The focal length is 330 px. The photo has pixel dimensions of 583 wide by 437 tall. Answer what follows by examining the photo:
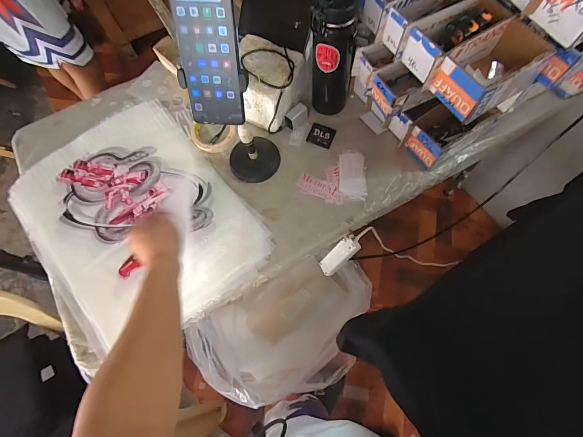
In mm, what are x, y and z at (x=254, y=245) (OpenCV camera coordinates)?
(-72, 55, 662)

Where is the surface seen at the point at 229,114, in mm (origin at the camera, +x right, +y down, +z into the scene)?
(-89, -150, 478)

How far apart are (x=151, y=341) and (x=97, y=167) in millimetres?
522

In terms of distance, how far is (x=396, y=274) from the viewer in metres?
1.414

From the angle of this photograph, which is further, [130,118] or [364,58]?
[130,118]

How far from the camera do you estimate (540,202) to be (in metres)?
0.579

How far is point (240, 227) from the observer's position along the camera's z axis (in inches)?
26.94

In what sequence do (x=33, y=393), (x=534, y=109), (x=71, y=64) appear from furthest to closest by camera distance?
1. (x=71, y=64)
2. (x=534, y=109)
3. (x=33, y=393)

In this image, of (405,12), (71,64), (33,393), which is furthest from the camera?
(71,64)

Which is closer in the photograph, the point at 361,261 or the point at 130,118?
the point at 130,118

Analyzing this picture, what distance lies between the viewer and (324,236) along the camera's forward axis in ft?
2.185

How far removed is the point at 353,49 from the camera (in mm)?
633

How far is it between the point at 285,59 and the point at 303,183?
26.2cm

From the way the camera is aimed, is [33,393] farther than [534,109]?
No

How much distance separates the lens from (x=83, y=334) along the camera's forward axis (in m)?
0.622

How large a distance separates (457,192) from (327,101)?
1.122 meters

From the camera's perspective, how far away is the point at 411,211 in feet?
4.709

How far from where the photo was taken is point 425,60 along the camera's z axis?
550 millimetres

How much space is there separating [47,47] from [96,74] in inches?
7.17

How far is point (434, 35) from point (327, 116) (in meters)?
0.278

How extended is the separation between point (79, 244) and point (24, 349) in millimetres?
277

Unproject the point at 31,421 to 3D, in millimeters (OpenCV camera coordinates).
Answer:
(-503, 394, 658)

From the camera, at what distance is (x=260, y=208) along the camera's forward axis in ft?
2.291
